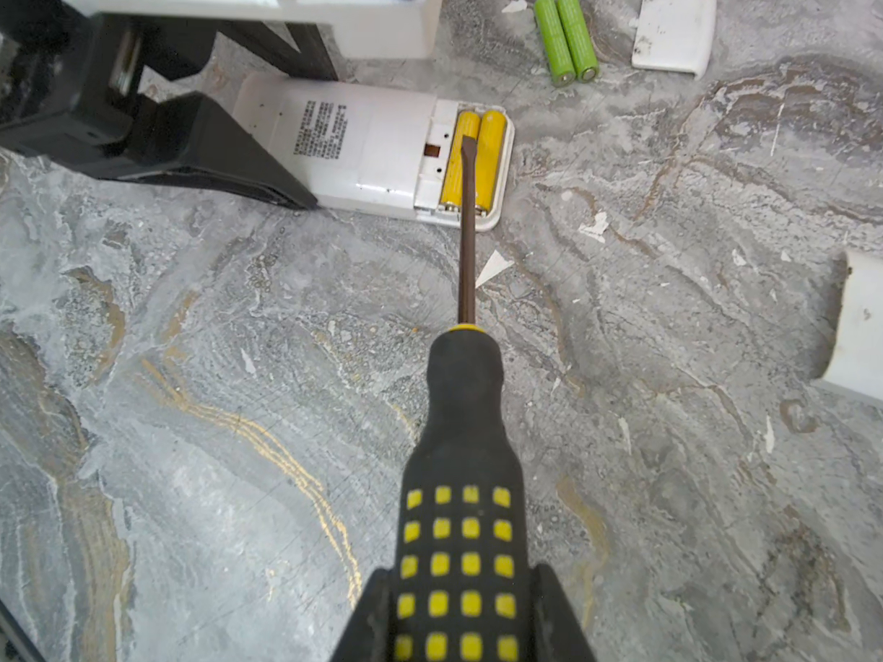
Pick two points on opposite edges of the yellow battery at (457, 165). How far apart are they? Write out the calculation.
Real size ≈ 4.0 cm
Edges: (448, 206), (471, 111)
Size in the image = √((471 − 448)² + (206 − 111)²) = 98 px
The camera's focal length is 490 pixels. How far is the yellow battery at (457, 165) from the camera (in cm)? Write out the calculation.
Depth = focal length × real size / size in the image = 490 × 4.0 / 98 = 20.0 cm
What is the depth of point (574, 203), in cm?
21.7
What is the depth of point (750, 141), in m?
0.22
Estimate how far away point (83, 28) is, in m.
0.13
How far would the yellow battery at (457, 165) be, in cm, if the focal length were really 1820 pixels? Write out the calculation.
Depth = focal length × real size / size in the image = 1820 × 4.0 / 98 = 74.3 cm
